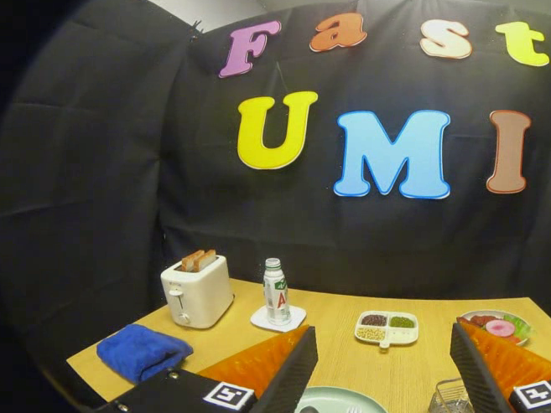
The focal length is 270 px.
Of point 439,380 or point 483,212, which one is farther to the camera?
point 483,212

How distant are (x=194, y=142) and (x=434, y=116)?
0.954m

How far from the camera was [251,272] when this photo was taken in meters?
1.029

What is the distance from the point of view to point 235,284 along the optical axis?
3.251 feet

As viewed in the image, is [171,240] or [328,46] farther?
[171,240]

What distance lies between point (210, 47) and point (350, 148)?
39.84 inches

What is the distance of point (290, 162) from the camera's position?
3.054ft

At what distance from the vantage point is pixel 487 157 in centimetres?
62.4

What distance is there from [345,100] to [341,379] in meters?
0.900

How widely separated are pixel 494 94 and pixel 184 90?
1.318m

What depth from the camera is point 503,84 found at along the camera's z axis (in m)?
0.576

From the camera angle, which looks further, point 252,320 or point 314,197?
point 314,197

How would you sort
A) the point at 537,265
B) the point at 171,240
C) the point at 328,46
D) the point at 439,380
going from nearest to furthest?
the point at 439,380
the point at 537,265
the point at 328,46
the point at 171,240

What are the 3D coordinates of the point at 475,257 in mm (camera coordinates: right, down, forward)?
(591, 180, 652)

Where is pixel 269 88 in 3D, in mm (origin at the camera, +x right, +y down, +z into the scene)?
(-61, -510, 977)

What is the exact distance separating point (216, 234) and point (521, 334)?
1.087 meters

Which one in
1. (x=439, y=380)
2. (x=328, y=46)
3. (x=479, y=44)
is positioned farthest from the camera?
(x=328, y=46)

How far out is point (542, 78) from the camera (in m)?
0.495

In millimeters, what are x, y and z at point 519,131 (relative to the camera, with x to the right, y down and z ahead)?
(708, -292, 564)

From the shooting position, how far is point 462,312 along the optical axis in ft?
1.948

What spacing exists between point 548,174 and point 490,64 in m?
0.479

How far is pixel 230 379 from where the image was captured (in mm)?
86

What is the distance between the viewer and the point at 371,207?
802 millimetres
